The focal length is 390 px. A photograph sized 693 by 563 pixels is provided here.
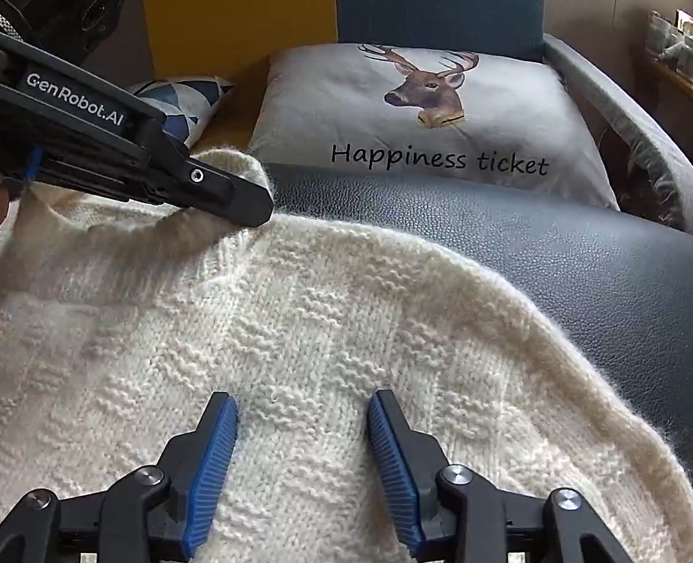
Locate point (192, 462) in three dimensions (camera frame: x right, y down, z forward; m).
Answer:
(-0.036, 0.043, 0.080)

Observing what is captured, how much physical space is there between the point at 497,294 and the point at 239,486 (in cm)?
10.6

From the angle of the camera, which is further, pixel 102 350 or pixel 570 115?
pixel 570 115

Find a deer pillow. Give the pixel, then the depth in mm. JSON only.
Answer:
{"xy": [435, 122], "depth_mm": 448}

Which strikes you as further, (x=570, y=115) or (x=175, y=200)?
(x=570, y=115)

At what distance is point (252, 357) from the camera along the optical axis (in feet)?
0.417

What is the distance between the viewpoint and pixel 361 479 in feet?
0.335

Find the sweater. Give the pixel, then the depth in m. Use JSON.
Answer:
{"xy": [309, 336], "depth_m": 0.133}

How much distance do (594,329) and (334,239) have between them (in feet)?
0.399

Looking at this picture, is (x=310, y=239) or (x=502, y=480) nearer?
(x=502, y=480)

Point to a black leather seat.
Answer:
[655, 286]

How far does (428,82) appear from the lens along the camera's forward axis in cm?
46.3

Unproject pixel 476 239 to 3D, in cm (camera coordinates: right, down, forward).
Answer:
(6.3, -2.1, 18.0)

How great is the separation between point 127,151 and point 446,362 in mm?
123

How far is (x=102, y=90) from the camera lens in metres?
0.085

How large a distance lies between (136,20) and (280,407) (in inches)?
32.41

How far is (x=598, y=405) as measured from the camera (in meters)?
0.109

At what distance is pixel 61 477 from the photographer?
0.299 feet

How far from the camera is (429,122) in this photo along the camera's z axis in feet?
1.472

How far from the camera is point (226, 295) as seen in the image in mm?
143
